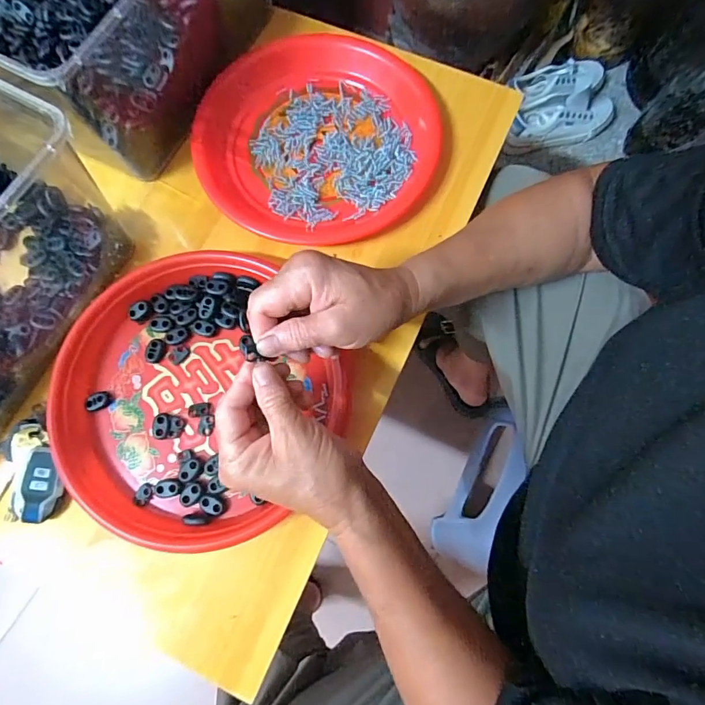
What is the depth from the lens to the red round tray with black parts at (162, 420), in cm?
35.9
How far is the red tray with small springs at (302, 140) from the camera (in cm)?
42.1
